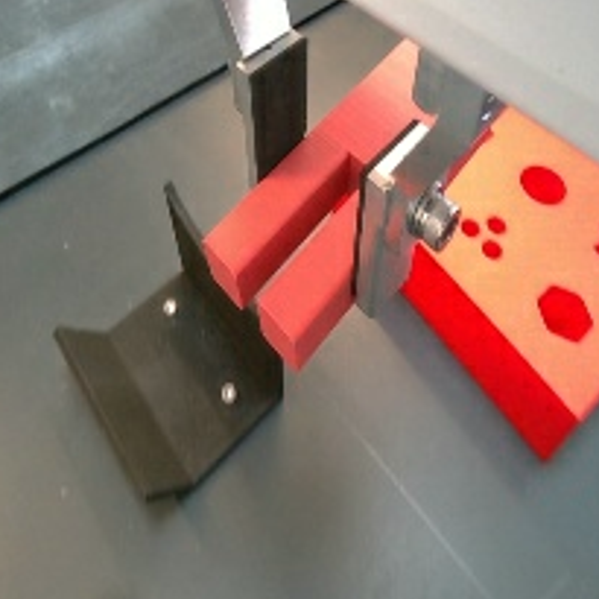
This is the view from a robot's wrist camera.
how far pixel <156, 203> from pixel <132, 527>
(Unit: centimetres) 22cm.
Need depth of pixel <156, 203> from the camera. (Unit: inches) 17in.
